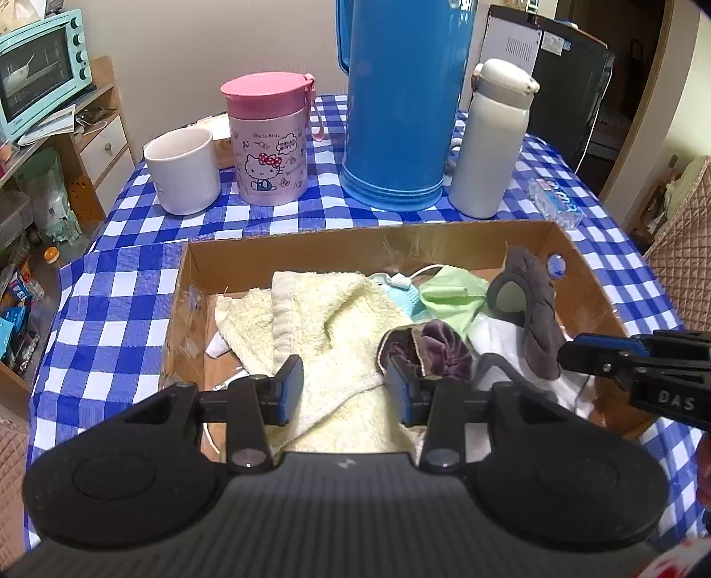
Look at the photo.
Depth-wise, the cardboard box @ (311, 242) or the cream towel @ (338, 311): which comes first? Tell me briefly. It looks like the cream towel is nearer.
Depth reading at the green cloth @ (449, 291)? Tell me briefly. 9.1 inches or so.
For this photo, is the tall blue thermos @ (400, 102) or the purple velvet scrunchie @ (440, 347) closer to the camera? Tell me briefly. That's the purple velvet scrunchie.
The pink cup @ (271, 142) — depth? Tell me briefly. Approximately 12.2 inches.
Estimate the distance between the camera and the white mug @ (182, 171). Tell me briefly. I'd say 12.0 inches.
